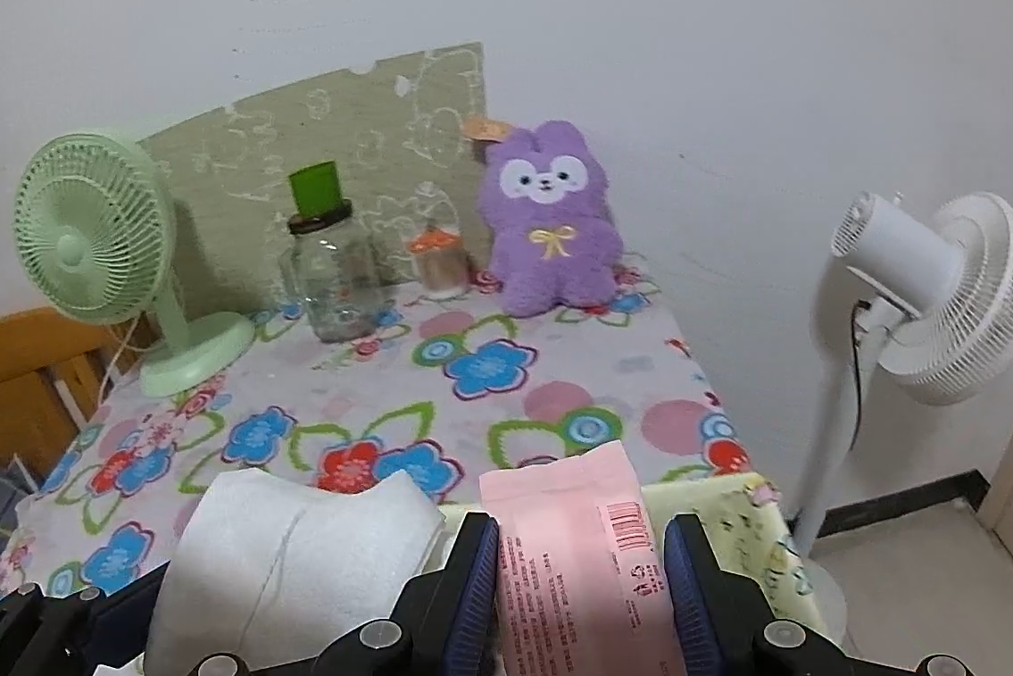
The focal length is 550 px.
Prompt: Does reaching the white standing fan with the camera take a longer move than reaching the flat pink packet at (604, 646)?
Response: yes

Prompt: Interpolating halfway from the purple plush bunny toward the green lid, is the new point to the left or right of where you started?
Response: left

Prompt: If a vertical crop line were drawn between the white standing fan and the purple plush bunny, which side, right or left, should you keep to retain the purple plush bunny?
Response: left

Prompt: A crop window is centered on the white standing fan. To re-center it on the green lid, which way should it slide, left or right?
Response: left

Prompt: A robot reported the flat pink packet at (604, 646) as the more distant object compared with the purple plush bunny. Was that report accurate?
Response: no

